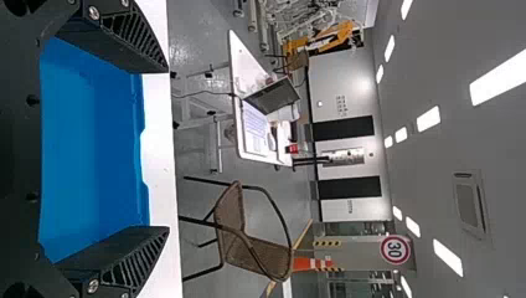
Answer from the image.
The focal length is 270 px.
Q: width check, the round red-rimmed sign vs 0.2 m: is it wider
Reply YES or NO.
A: YES
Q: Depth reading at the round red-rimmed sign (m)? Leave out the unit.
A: 4.38
